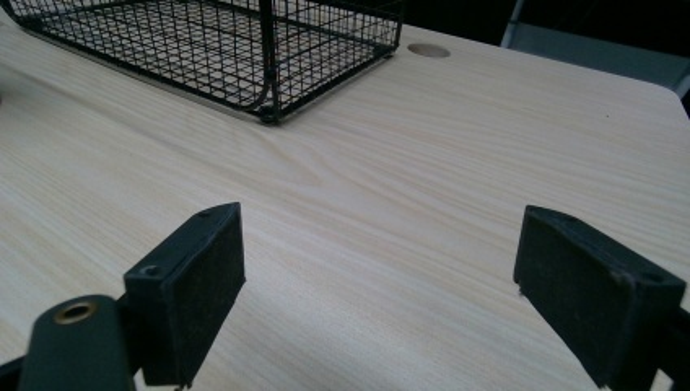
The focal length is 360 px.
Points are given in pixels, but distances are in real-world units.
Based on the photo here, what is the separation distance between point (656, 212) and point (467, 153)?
111 mm

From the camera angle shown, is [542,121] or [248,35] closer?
[542,121]

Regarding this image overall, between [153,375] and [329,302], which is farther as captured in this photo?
[329,302]

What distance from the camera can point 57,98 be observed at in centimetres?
25.6

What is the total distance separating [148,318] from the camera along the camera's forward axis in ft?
0.190

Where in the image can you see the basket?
(220, 41)

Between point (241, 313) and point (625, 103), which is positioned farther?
point (625, 103)

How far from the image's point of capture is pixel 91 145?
0.216 m

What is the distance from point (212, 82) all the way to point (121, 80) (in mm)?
73

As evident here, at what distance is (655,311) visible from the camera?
5.6cm

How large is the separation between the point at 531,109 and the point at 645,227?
0.142 m

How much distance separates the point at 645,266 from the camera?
6.0 cm

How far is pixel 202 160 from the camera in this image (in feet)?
0.694

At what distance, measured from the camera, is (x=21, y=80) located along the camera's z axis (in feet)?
0.894

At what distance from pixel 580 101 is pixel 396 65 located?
174 mm

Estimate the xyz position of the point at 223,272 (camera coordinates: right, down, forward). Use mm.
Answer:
(-26, 17, 76)

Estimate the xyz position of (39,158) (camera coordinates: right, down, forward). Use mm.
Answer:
(-175, -21, 202)

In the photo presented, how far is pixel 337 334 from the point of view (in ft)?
0.439
